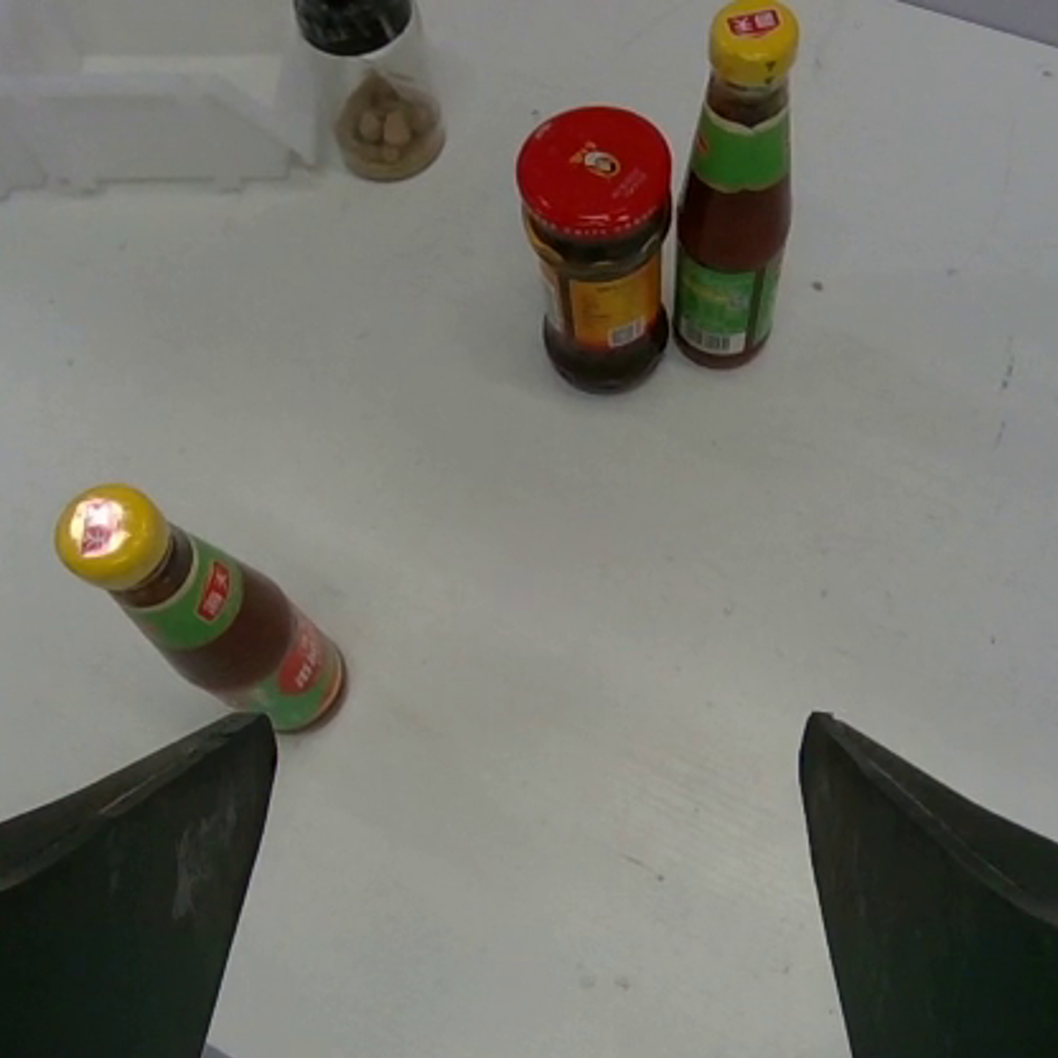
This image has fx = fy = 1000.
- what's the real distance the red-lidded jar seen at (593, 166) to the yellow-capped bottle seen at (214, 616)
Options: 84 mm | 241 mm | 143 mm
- 241 mm
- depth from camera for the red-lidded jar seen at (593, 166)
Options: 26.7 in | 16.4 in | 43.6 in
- 16.4 in
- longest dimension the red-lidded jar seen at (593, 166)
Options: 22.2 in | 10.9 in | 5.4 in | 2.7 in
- 5.4 in
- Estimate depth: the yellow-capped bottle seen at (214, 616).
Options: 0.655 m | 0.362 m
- 0.362 m
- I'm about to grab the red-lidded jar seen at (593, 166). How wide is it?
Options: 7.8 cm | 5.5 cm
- 5.5 cm
